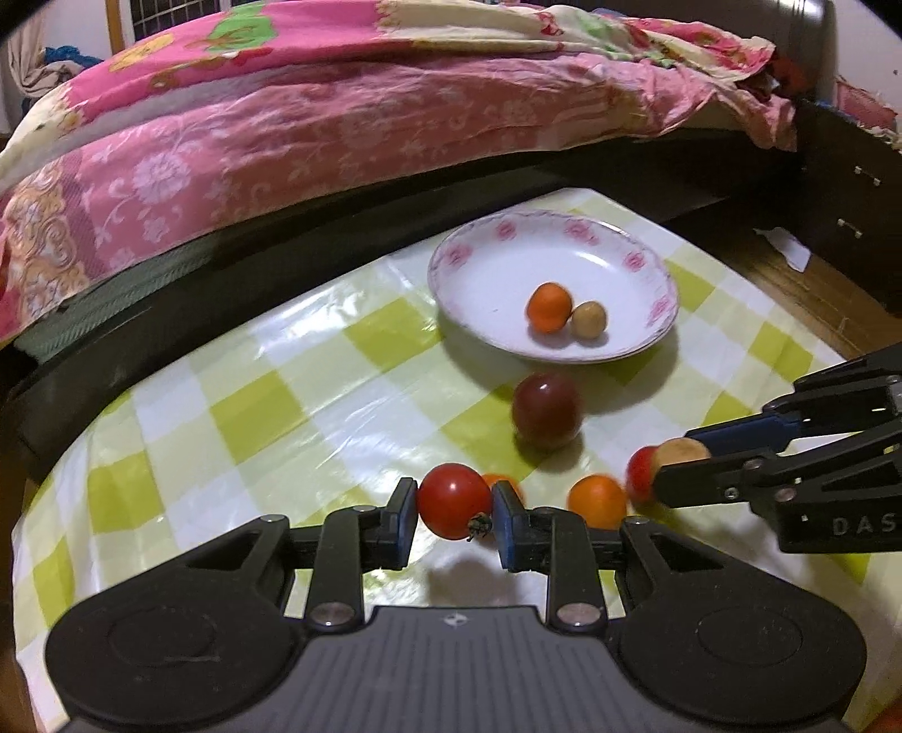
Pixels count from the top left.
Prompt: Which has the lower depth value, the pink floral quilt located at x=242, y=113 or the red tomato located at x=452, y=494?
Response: red tomato

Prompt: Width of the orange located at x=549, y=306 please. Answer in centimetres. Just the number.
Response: 3.0

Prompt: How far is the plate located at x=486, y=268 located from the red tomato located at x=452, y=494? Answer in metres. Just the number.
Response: 0.233

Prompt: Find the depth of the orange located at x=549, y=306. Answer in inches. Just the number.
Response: 10.5

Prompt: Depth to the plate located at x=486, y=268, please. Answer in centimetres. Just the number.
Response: 33.2

